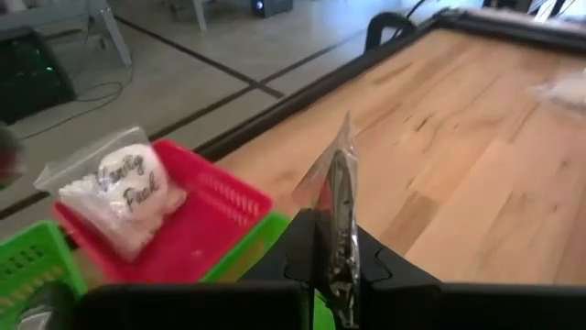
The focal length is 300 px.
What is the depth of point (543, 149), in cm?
34.8
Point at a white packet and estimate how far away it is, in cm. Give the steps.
Location: (124, 187)
Opposite edges: (79, 150), (163, 220)
Apparent size = √((163 − 79)² + (220 − 150)²) = 109 px
Actual size ≈ 9.1 cm
Depth = focal length × actual size ÷ apparent size = 300 × 9.1 ÷ 109 = 25.0 cm
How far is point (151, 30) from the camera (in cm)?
333.9
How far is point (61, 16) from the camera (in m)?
2.266
